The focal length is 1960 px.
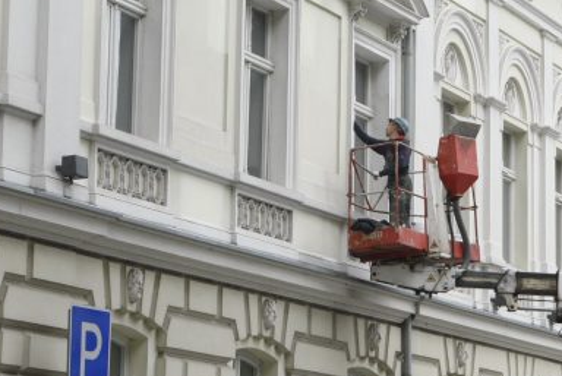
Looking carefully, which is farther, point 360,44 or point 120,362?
point 360,44

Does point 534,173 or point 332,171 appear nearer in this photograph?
point 332,171

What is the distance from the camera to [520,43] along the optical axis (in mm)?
30508

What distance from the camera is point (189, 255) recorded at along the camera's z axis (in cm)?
2037

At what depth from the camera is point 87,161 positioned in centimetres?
1852

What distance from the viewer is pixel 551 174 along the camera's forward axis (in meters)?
31.4

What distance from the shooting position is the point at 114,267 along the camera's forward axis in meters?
19.3

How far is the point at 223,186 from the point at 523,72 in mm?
10367

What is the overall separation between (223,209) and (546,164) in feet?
36.0

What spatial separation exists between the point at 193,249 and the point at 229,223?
118 cm

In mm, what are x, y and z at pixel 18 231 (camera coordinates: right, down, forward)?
(-2373, 397, 17805)

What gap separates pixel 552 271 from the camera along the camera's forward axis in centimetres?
3156

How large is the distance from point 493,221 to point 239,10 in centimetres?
837

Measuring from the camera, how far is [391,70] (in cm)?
2607

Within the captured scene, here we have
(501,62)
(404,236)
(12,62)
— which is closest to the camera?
(12,62)

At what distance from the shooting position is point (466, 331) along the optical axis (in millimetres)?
27571

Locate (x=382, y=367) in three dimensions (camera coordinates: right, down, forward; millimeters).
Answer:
(1310, 2319, 25154)

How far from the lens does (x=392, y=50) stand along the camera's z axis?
26145 mm

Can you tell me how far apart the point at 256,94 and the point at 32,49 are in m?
5.32

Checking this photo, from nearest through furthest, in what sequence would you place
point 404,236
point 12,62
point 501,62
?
point 12,62
point 404,236
point 501,62

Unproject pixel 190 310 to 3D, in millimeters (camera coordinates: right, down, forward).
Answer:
(-947, 1296, 20661)

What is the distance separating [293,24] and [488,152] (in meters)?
6.42

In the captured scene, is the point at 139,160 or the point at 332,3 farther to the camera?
the point at 332,3
